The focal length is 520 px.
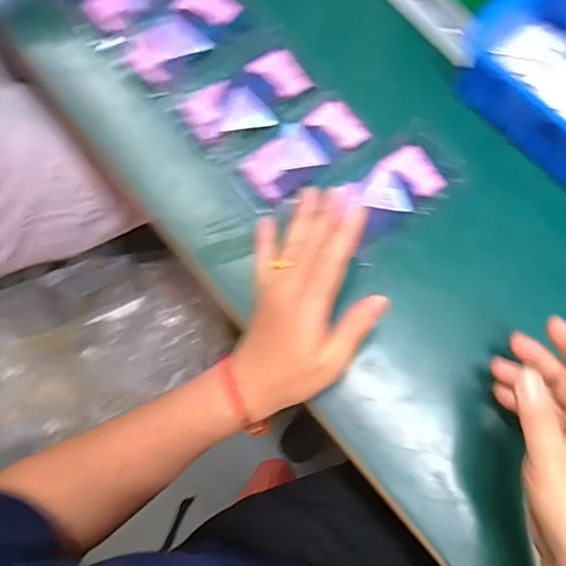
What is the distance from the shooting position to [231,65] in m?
0.487

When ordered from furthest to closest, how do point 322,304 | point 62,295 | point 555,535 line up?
point 62,295, point 322,304, point 555,535

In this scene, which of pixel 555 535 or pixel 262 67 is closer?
pixel 555 535

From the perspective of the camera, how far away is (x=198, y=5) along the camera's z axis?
50.1cm

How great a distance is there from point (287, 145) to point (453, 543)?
0.345 m

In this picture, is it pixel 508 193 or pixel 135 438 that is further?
pixel 508 193

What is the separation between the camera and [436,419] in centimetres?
39.7

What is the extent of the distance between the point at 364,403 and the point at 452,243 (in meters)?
0.152

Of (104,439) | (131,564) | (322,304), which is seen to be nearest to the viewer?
(131,564)

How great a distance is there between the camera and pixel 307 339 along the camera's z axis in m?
0.354

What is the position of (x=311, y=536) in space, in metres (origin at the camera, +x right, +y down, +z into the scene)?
(0.031, 0.258, 0.515)

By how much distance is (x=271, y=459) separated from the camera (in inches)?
42.29

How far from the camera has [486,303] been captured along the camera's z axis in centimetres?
41.4

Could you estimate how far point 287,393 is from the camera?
0.364 metres

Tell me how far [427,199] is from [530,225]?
8.9 cm

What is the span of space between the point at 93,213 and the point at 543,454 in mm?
603

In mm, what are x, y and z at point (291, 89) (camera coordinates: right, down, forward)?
(12, -166, 468)

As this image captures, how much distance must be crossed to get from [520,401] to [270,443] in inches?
33.18

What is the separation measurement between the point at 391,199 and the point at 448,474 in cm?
22.5

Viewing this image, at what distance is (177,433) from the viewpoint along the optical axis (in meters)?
0.372

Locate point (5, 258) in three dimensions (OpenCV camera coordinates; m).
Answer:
(-0.329, -0.026, 0.698)

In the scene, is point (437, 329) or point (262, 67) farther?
point (262, 67)

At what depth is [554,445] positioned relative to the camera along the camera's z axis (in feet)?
0.889
